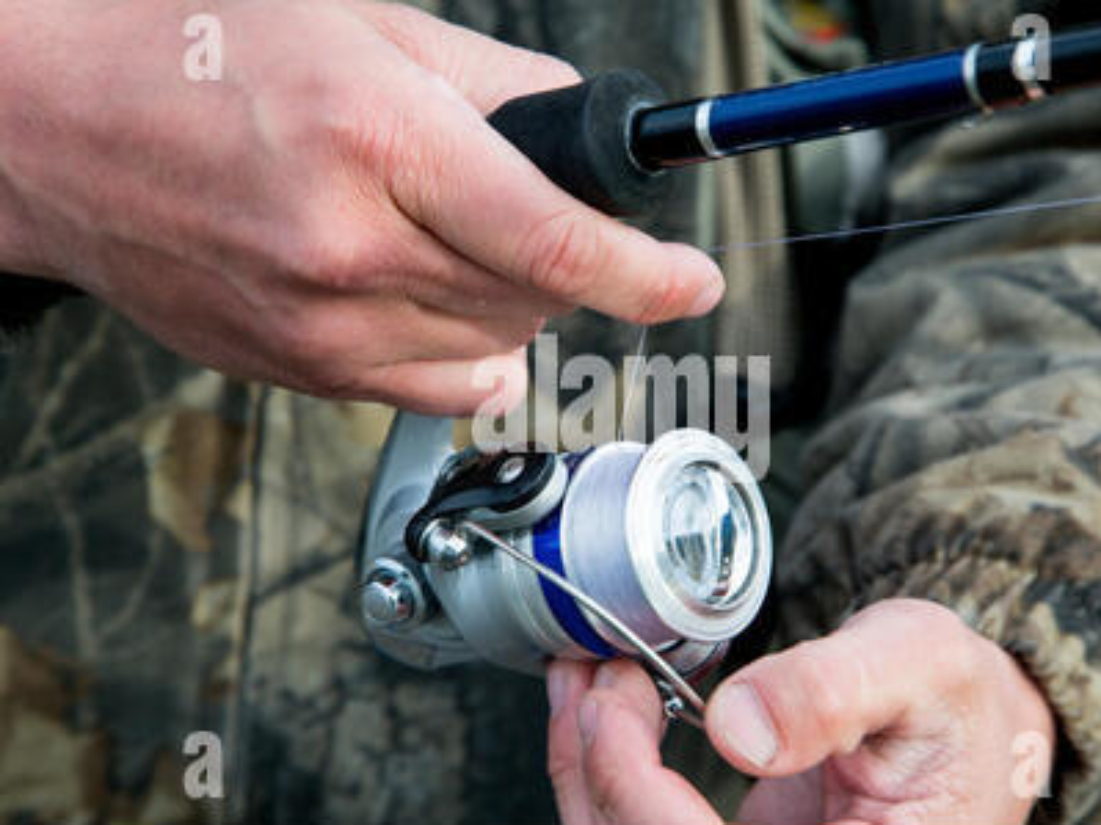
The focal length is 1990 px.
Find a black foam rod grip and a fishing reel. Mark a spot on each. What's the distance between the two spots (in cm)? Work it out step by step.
Black foam rod grip: at (589, 139), depth: about 48.6 cm
Fishing reel: at (564, 553), depth: about 51.1 cm
Gap in the image plane: about 10.3 cm
Depth gap = 51.1 - 48.6 = 2.5 cm
Distance = sqrt(gap in the image plane^2 + depth gap^2) = sqrt(10.3^2 + 2.5^2) = 10.6 cm
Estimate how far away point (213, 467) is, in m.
0.728
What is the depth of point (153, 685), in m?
0.728
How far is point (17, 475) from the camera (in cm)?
71.3
